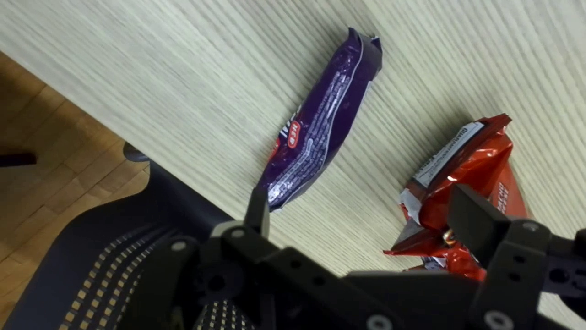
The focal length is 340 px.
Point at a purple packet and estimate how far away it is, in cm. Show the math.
Location: (320, 123)
Edges: (299, 107), (345, 138)
Size in pixels = √((345 − 299)² + (138 − 107)²) = 55 px
Physical size ≈ 3.4 cm
Depth = focal length × physical size / size in pixels = 340 × 3.4 / 55 = 21.0 cm
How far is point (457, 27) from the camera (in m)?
0.200
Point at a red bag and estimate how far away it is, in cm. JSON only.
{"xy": [476, 169], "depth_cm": 21.0}
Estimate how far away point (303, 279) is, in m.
0.087
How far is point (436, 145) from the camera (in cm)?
24.2
